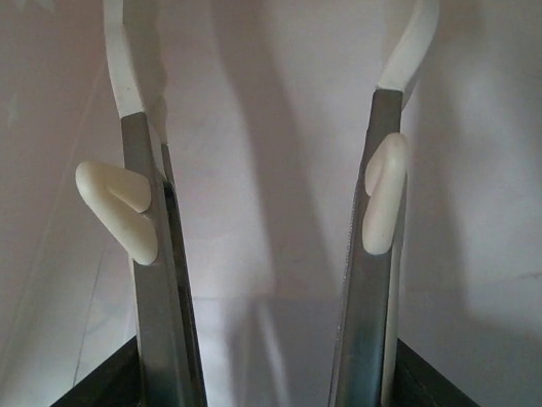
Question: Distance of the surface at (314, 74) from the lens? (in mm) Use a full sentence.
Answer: The z-distance from the camera to the surface at (314, 74) is 185 mm.

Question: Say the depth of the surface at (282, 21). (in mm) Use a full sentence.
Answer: From where the picture was taken, the surface at (282, 21) is about 197 mm away.

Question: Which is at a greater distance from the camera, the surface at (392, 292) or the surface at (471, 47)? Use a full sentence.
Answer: Depth comparison of the surface at (392, 292) and the surface at (471, 47): the farther is the surface at (471, 47).

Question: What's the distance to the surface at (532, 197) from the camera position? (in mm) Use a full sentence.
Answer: Along the camera's viewing axis, the surface at (532, 197) is 151 mm out.

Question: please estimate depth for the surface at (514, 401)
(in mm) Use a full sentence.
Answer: The depth at the surface at (514, 401) is 136 mm.

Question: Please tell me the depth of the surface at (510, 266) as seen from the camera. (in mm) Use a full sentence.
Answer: The surface at (510, 266) lies at roughly 147 mm from the camera.

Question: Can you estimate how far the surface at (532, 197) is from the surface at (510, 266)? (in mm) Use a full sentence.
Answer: The distance from the surface at (510, 266) to the surface at (532, 197) is 27 mm.

